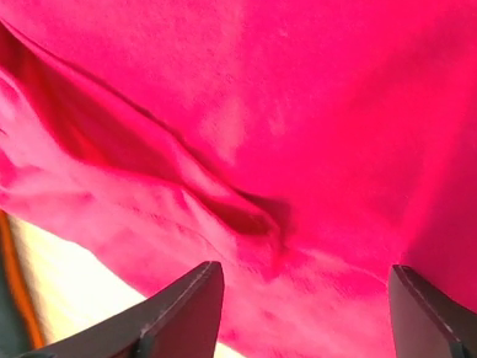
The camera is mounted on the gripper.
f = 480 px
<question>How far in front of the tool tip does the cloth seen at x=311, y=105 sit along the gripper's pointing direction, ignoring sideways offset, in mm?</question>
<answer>That'd be 34 millimeters.</answer>
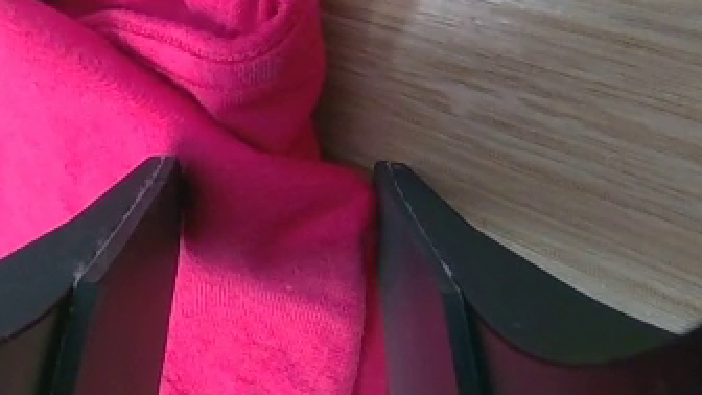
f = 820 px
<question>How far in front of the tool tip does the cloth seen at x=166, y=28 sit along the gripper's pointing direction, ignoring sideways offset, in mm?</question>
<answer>That'd be 26 millimeters.</answer>
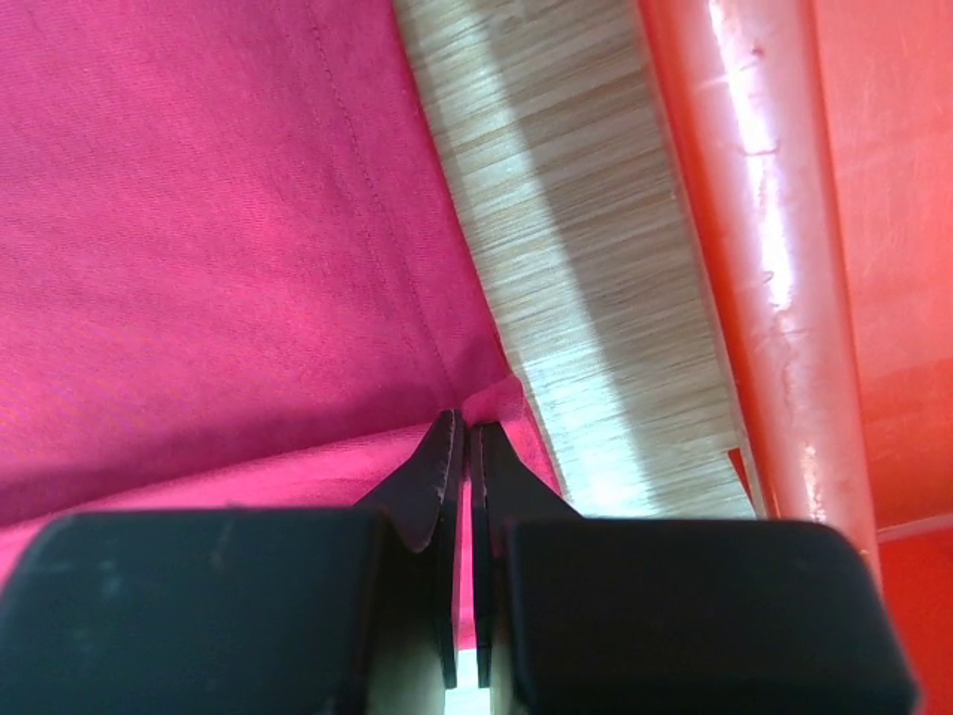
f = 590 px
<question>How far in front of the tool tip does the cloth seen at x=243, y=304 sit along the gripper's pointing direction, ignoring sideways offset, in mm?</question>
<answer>That'd be 25 millimeters.</answer>
